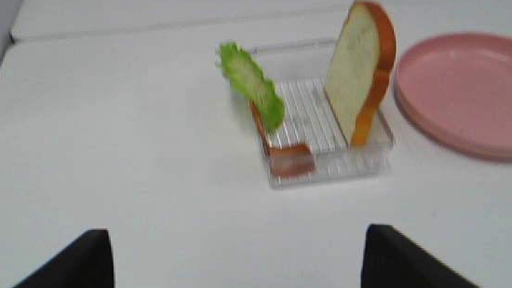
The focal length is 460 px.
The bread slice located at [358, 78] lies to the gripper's right.
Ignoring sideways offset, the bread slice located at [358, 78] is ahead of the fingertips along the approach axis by 37.4 cm.
